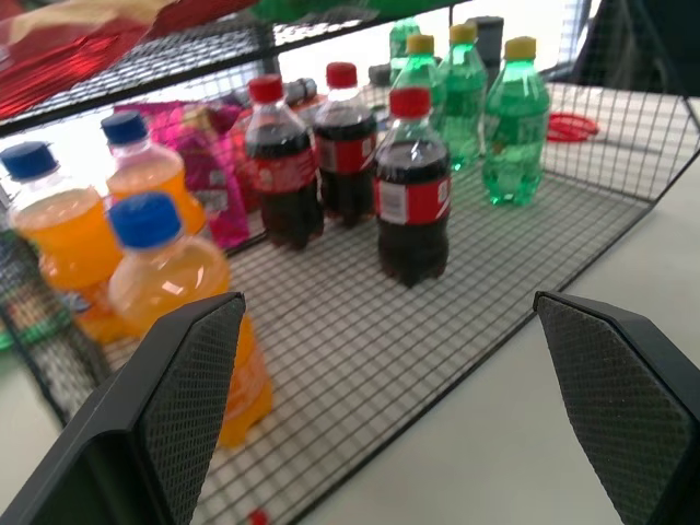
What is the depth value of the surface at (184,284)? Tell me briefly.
I'd estimate 20.7 centimeters.
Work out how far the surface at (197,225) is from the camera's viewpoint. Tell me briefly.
I'd estimate 35.3 centimeters.
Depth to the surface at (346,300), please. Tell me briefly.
Roughly 36.8 centimeters from the viewpoint.
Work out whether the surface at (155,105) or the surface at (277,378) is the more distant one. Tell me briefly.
The more distant is the surface at (155,105).
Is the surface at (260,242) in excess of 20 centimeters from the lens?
Yes
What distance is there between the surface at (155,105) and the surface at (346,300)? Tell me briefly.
29.3 centimeters
